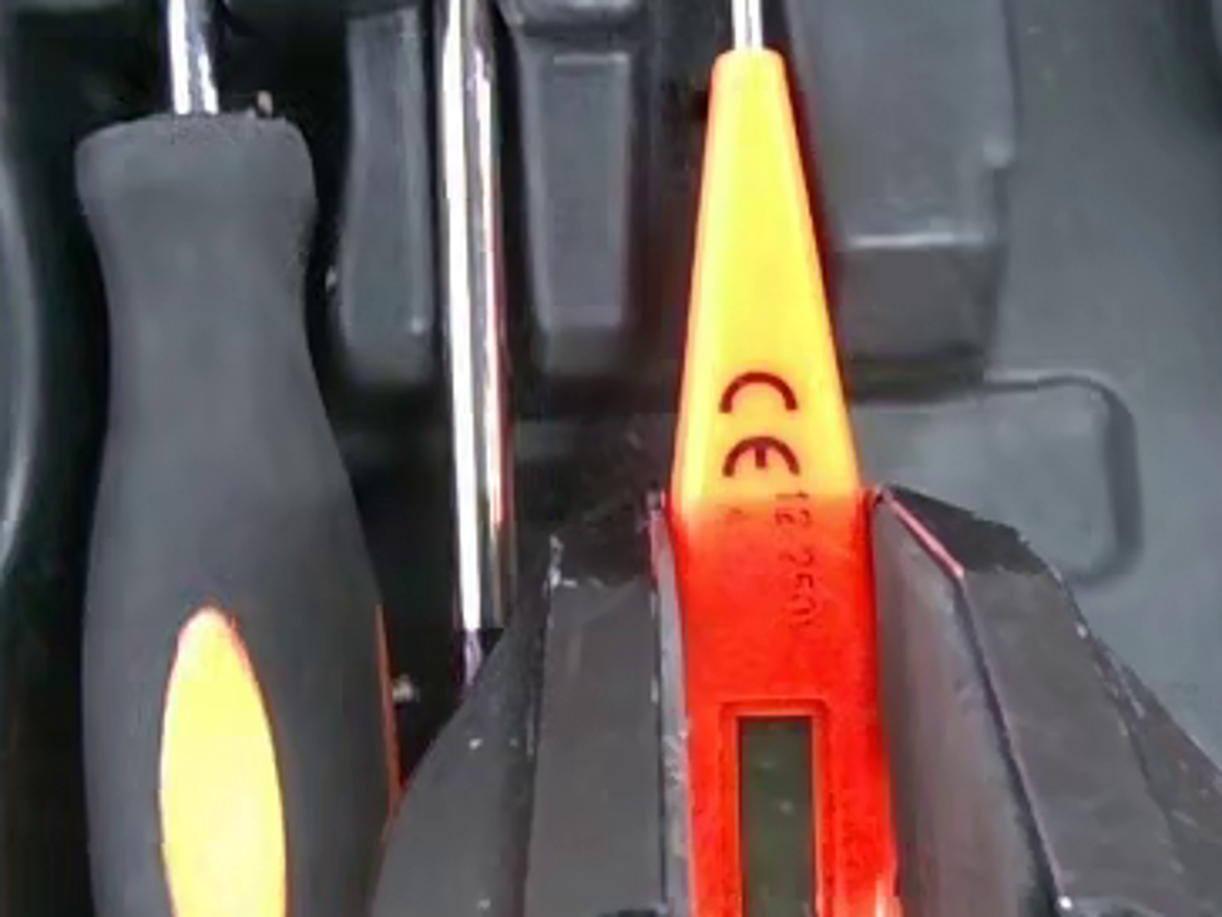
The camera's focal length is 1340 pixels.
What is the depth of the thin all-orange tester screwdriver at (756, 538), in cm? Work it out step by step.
True size ≈ 1.4 cm
Edges: (669, 539), (867, 537)
Size in pixels = √((867 - 669)² + (539 - 537)²) = 198 px
Depth = focal length × true size / size in pixels = 1340 × 1.4 / 198 = 9.5 cm
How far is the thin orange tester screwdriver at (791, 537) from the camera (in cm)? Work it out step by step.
True size ≈ 1.4 cm
Edges: (673, 539), (867, 537)
Size in pixels = √((867 - 673)² + (539 - 537)²) = 194 px
Depth = focal length × true size / size in pixels = 1340 × 1.4 / 194 = 9.7 cm
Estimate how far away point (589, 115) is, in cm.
10.8
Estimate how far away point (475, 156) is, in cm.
10.7
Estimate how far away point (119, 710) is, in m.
0.10
